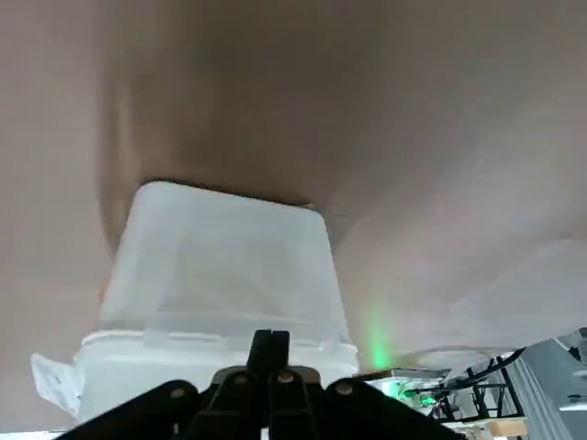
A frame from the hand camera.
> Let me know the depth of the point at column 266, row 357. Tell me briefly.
I'd say 124 millimeters.
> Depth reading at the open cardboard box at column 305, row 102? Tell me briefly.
I can't answer that: there isn't an open cardboard box in the photo.
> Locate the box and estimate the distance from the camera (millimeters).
column 220, row 275, 198 millimeters
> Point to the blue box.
I can't see the blue box here.
